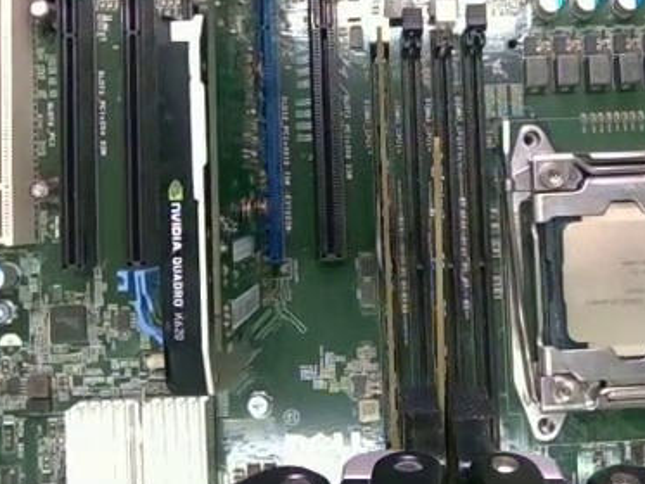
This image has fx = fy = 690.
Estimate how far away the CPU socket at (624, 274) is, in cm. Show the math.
Actual size ≈ 8.3 cm
Edges: (617, 152), (633, 406)
Apparent size = √((633 - 617)² + (406 - 152)²) = 255 px
Distance from the camera = focal length · actual size / apparent size = 690 · 8.3 / 255 = 22.5 cm
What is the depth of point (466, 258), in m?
0.225
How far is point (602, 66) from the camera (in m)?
0.225
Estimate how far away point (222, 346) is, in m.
0.163
